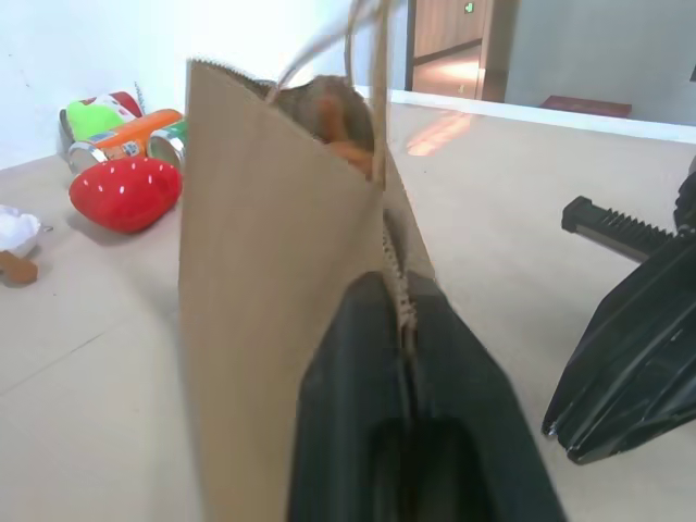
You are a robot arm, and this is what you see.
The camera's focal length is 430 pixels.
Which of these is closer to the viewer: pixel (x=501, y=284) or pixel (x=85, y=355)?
pixel (x=85, y=355)
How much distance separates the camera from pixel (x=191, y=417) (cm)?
about 21.7 centimeters
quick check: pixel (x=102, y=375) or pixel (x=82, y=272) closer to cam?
pixel (x=102, y=375)
